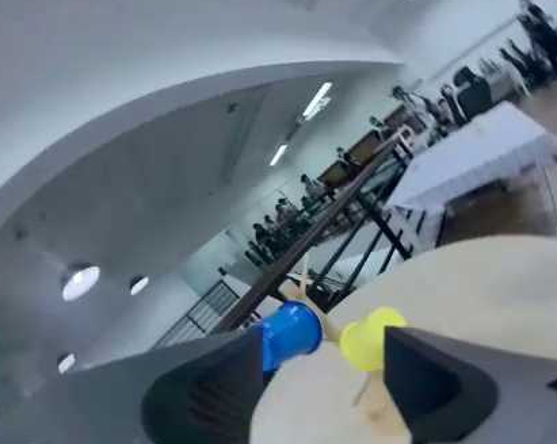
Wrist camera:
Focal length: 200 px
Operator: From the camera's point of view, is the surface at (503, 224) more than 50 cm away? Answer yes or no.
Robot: Yes.
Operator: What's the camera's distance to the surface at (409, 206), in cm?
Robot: Approximately 103.5 cm.
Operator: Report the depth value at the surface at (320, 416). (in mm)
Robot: Approximately 366 mm.
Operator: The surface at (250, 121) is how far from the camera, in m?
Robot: Approximately 4.657 m.
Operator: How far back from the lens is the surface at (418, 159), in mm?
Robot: Approximately 1598 mm.
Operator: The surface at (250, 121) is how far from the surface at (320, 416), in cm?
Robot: Approximately 520.1 cm.
